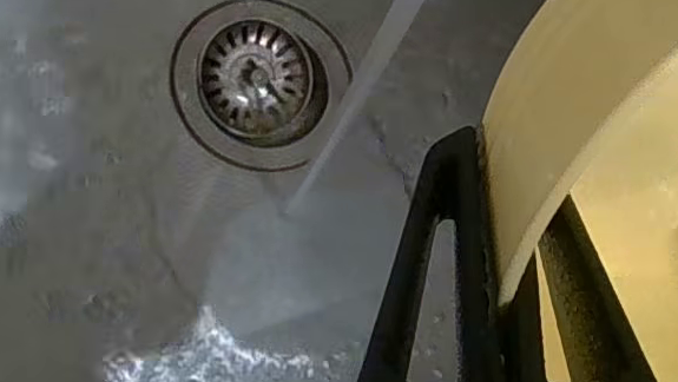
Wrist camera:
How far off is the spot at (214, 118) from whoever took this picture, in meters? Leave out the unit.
0.500
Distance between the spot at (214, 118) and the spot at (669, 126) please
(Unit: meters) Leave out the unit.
0.377
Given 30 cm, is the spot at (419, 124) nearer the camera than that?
no
